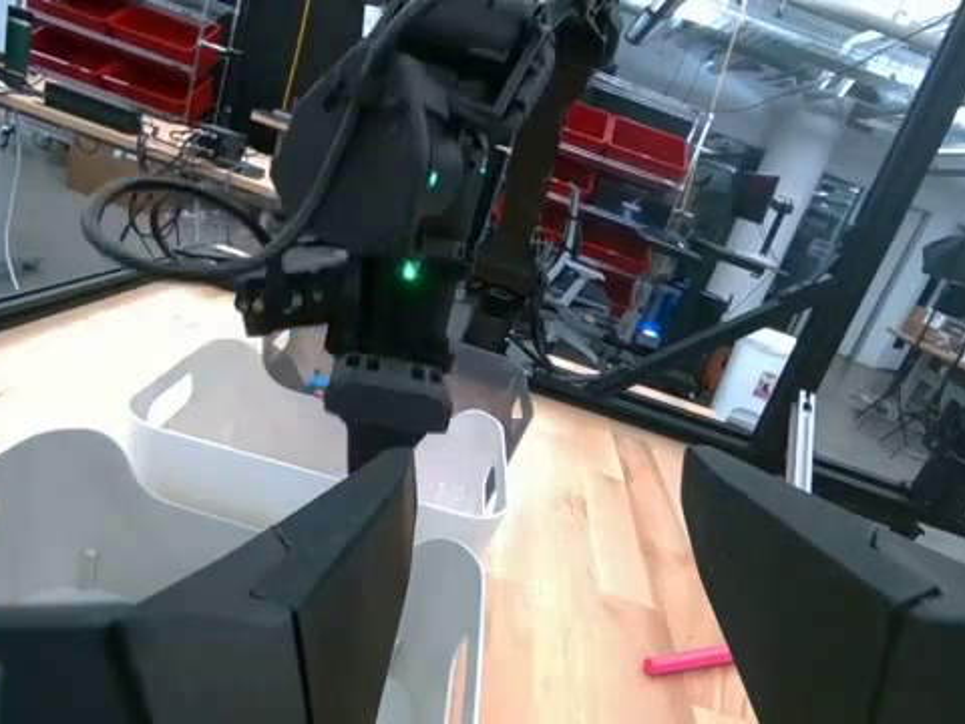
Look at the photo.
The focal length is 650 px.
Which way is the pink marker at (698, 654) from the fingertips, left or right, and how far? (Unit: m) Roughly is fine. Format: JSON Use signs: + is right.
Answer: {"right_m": 0.11}
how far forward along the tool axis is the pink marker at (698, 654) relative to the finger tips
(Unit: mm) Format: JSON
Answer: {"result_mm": 215}
